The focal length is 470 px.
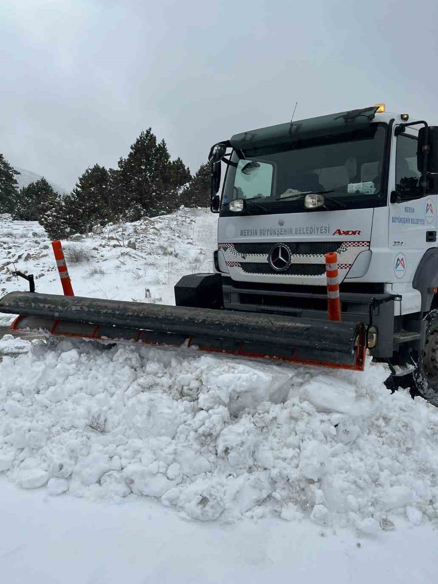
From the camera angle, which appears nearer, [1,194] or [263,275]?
[263,275]

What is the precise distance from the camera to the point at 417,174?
4.63 meters

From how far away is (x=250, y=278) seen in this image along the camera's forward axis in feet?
17.1

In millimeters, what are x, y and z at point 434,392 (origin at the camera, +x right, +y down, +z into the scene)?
(2401, 1122, 5276)

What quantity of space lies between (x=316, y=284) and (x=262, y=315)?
971 millimetres

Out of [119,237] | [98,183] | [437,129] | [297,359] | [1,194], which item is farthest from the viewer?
[1,194]

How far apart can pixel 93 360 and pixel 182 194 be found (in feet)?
81.0

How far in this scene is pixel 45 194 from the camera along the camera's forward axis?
33595mm

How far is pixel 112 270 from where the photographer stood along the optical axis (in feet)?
42.3

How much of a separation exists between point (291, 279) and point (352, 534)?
2.56 meters

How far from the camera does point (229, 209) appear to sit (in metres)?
5.49

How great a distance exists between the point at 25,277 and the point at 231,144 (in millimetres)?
2779

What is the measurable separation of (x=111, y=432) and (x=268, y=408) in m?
1.15

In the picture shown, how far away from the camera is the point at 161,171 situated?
84.5ft

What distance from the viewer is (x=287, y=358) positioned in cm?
376

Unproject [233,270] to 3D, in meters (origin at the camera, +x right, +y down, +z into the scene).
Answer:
(0.16, -0.24, 5.42)

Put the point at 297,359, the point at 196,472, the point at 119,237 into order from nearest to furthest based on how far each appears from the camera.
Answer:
1. the point at 196,472
2. the point at 297,359
3. the point at 119,237

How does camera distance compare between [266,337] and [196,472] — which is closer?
[196,472]

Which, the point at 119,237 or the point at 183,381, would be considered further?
the point at 119,237

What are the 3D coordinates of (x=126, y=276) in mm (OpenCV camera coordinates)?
(-2436, -419, 12482)

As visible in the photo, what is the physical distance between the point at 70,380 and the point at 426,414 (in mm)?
2886

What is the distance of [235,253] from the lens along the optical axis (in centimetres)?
539

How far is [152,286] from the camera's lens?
11742mm
